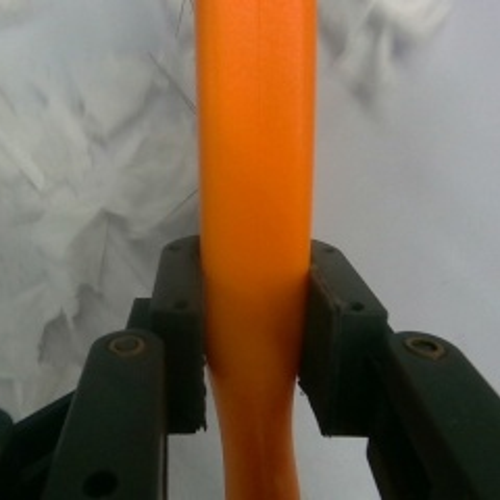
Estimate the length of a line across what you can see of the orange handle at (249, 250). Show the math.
Real size ≈ 2.1 cm
Endpoints: (201, 250), (309, 250)
Apparent size = 309 - 201 = 108 px
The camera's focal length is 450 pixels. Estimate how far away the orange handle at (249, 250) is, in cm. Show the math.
Distance = focal length · real size / apparent size = 450 · 2.1 / 108 = 8.8 cm
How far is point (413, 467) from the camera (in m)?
0.063
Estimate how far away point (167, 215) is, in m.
0.176
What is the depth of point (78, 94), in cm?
18.0
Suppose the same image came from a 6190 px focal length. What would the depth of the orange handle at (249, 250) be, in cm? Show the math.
Distance = focal length · real size / apparent size = 6190 · 2.1 / 108 = 120.4 cm
